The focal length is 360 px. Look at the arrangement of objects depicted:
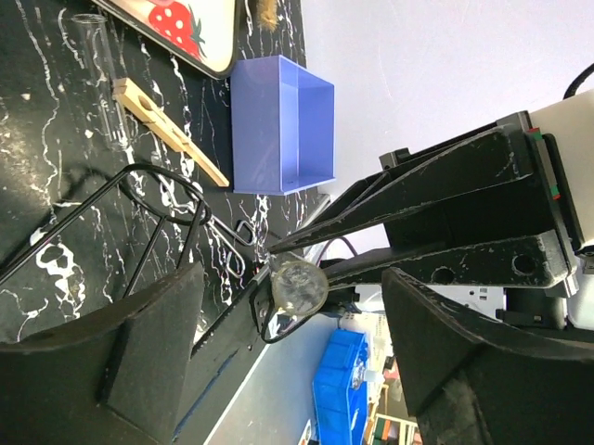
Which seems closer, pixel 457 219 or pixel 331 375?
pixel 457 219

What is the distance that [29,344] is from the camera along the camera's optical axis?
63mm

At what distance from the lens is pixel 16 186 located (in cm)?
23.8

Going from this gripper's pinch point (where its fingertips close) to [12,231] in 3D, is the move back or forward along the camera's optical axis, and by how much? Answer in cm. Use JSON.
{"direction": "forward", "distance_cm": 8.9}

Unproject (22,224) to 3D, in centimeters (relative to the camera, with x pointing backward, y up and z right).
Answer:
(-24.3, 0.1, -18.8)

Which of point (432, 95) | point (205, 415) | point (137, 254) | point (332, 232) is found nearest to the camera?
point (332, 232)

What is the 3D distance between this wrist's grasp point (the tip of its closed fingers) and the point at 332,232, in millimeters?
36

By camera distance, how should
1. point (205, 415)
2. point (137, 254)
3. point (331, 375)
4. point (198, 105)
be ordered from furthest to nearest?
1. point (331, 375)
2. point (205, 415)
3. point (198, 105)
4. point (137, 254)

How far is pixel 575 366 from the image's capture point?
48mm

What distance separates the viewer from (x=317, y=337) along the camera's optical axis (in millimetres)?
850

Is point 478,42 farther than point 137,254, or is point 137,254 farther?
point 478,42

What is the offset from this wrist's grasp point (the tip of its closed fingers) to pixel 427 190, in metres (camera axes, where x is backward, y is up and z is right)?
(-0.008, 0.035, 0.058)

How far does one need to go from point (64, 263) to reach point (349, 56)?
0.65 m

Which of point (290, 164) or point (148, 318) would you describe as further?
point (290, 164)

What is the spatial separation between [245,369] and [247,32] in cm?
48.1

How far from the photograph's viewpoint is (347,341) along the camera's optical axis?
3.034 feet

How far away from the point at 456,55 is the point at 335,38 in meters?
0.23

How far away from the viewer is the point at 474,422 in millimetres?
74

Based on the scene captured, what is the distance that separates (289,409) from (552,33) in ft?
2.69

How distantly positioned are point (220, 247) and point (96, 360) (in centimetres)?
40.3

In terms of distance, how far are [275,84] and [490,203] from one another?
0.34 metres

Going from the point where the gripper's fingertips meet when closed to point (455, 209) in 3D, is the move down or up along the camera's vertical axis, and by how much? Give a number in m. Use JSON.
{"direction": "up", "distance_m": 0.028}

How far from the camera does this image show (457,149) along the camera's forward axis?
0.15m

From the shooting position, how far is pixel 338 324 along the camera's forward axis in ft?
3.29

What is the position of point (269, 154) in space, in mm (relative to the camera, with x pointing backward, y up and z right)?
(-453, 90, -36)

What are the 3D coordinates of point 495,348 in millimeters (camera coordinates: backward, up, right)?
(-67, -23, 37)

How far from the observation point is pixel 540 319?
424 mm
